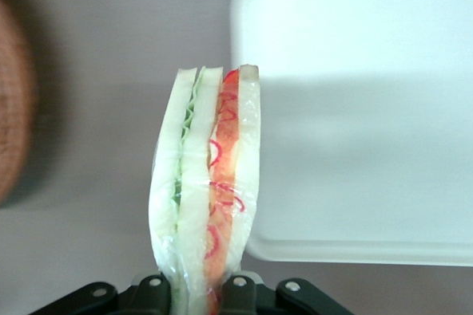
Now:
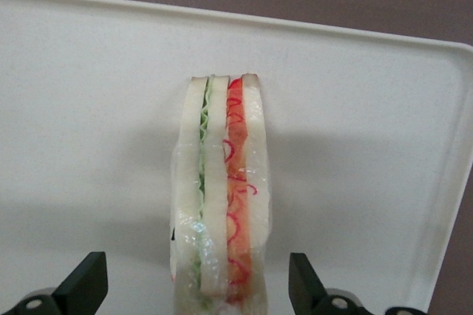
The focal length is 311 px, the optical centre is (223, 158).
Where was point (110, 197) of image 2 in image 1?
[367, 133]
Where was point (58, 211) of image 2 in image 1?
[321, 150]
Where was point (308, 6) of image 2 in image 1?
out of view
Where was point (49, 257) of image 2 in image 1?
[309, 188]
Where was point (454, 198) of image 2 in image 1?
out of view
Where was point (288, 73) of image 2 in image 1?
out of view
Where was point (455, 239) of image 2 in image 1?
out of view
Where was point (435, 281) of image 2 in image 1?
out of view
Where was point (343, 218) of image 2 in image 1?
out of view
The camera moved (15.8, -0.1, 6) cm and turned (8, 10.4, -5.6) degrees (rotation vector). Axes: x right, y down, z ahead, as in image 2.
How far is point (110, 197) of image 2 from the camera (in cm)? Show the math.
Same point in image 1: (367, 133)
Lens distortion: small
Corrected for the turn = (367, 133) rotated by (-8, -10.4, 5.6) degrees = (303, 187)
Parallax in x = 303 - 110 = 193 px
Pixels from centre = 303 - 223 = 80 px
Depth = (focal length * move right - pixels from centre * move ahead) / parallax = (311 * 15.8 - 80 * 6) / 193 = (4913.8 - 480) / 193 = 4433.8 / 193 = 23.0 cm
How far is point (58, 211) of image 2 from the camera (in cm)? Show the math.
Same point in image 1: (321, 150)
Lens distortion: small
Corrected for the turn = (321, 150) rotated by (-8, -10.4, 5.6) degrees = (260, 200)
Parallax in x = 260 - 58 = 202 px
Pixels from centre = 260 - 223 = 37 px
Depth = (focal length * move right - pixels from centre * move ahead) / parallax = (311 * 15.8 - 37 * 6) / 202 = (4913.8 - 222) / 202 = 4691.8 / 202 = 23.2 cm
